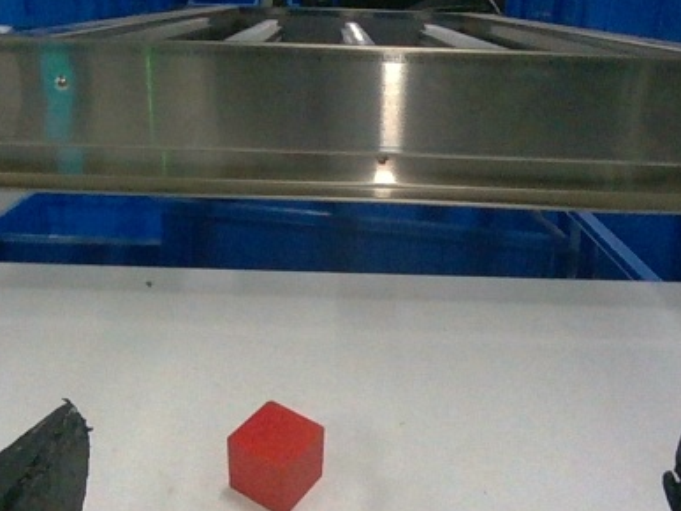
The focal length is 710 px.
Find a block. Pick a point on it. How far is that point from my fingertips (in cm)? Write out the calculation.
Where the fingertips would meet: pixel (381, 435), depth ~ 10.1 cm
Block: pixel (275, 457), depth ~ 33.4 cm
Forward = object depth - fingertip depth = 33.4 - 10.1 = 23.3 cm
Right of the fingertips ~ -2.9 cm
Down from the fingertips ~ 6.3 cm
Total distance = sqrt(forward**2 + right**2 + down**2) = sqrt(23.3**2 + (-2.9)**2 + 6.3**2) = 24.3 cm
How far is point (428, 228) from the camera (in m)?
0.815
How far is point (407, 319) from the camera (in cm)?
49.8
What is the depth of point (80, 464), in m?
0.097
